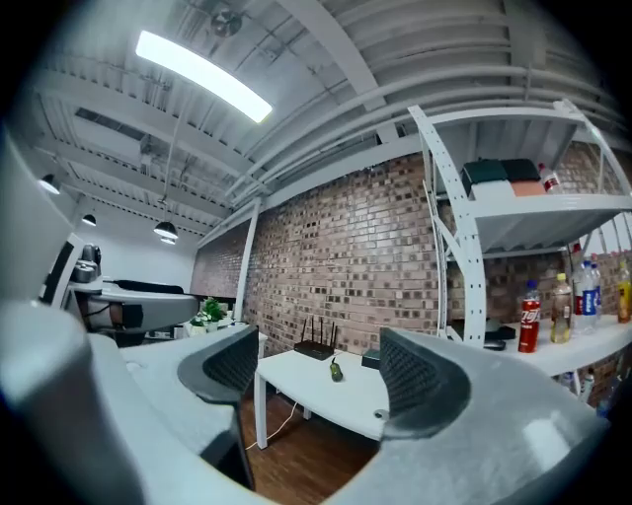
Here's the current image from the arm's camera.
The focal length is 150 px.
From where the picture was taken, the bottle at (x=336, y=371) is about 0.615 m away.
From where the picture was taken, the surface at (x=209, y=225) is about 4.379 m away.
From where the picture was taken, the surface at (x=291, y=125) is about 1.414 m away.
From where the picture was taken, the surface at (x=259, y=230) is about 2.194 m away.
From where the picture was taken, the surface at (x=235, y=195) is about 2.421 m away.
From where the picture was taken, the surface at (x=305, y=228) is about 1.563 m away.
